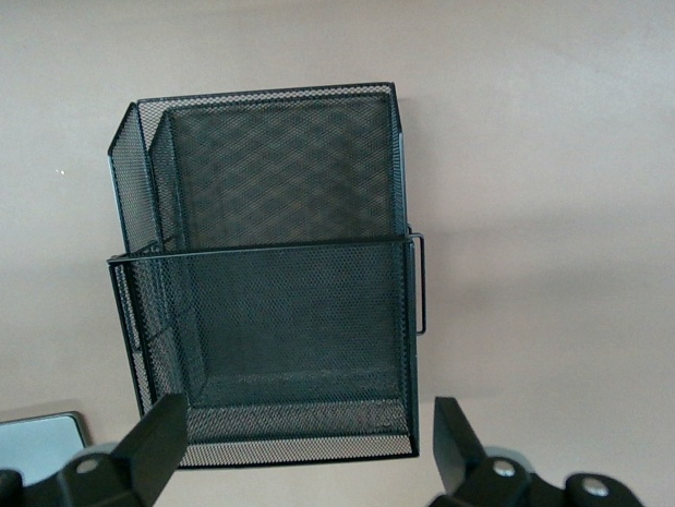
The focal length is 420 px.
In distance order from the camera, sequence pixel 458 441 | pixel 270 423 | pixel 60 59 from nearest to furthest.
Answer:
pixel 458 441, pixel 270 423, pixel 60 59

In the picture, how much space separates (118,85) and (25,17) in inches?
4.40

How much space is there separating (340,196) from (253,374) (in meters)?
0.244

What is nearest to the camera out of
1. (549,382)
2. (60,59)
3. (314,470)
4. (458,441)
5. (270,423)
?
(458,441)

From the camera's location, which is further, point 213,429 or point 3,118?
point 3,118

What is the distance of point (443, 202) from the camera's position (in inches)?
18.71

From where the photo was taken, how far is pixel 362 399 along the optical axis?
481 mm

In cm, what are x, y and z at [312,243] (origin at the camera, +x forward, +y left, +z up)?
(33.9, 2.0, 0.8)

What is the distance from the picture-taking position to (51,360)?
0.528m

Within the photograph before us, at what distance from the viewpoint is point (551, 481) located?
1.806 ft

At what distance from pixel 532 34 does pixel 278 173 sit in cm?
30.7

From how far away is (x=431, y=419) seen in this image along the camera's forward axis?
534mm

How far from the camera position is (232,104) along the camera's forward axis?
452 mm

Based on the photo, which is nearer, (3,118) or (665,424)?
(3,118)

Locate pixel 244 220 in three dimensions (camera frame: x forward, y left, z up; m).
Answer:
(0.484, 0.106, 0.037)

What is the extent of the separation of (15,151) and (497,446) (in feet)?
2.230

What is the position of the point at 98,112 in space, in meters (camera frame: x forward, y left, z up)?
(0.462, 0.262, 0.155)

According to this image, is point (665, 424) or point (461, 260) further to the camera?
point (665, 424)

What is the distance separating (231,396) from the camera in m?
0.504

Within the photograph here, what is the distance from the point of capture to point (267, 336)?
51.1 centimetres

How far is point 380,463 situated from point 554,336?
275 millimetres

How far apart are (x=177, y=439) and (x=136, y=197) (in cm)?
29.7

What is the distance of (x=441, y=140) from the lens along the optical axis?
0.461 meters
